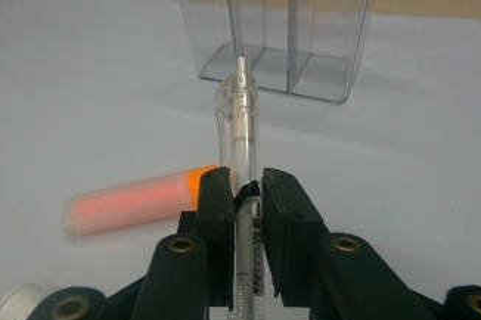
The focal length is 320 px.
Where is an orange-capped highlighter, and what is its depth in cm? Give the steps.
Location: (152, 199)
Opposite edges: (134, 181), (143, 222)
Size in the image = √((143 - 134)² + (222 - 181)²) = 42 px
Physical size ≈ 2.6 cm
Depth = focal length × physical size / size in the image = 320 × 2.6 / 42 = 19.8 cm
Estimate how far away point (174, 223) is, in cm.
19.5
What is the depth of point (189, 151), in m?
0.23
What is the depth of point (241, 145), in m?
0.11
